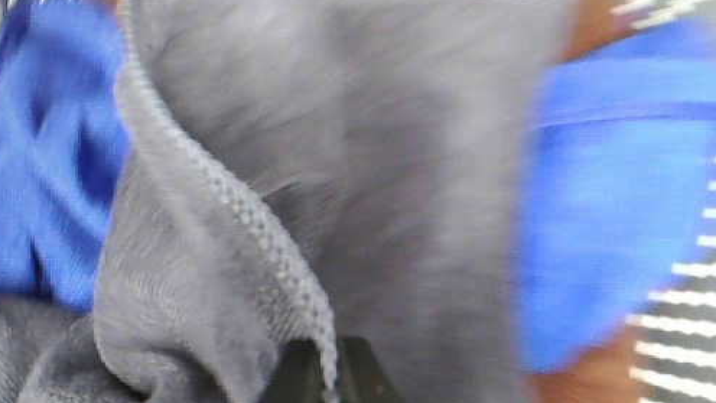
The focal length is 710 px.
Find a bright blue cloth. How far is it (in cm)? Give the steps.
Pixel: (637, 116)
Edges: (602, 341), (663, 27)
Apparent size = √((663 − 602)² + (341 − 27)²) = 320 px
Physical size ≈ 11.0 cm
Depth = focal length × physical size ÷ apparent size = 710 × 11.0 ÷ 320 = 24.4 cm
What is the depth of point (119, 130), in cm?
22.2
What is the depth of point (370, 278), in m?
0.231
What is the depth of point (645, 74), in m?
0.231
